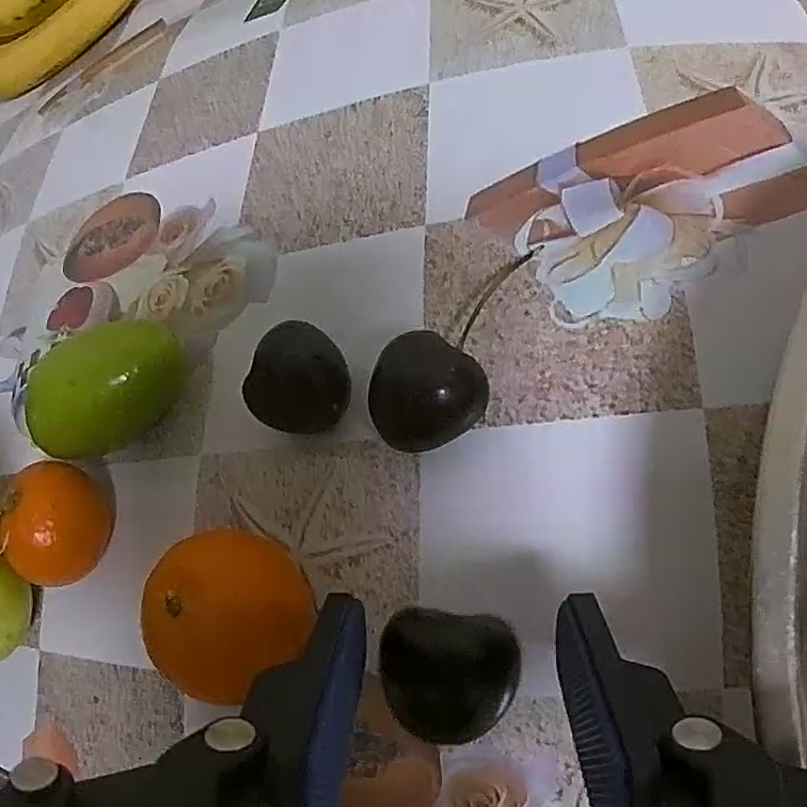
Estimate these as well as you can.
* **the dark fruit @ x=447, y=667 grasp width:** 2.5 cm
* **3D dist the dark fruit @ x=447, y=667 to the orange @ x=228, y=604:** 4.8 cm
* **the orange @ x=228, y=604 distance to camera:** 12.5 cm
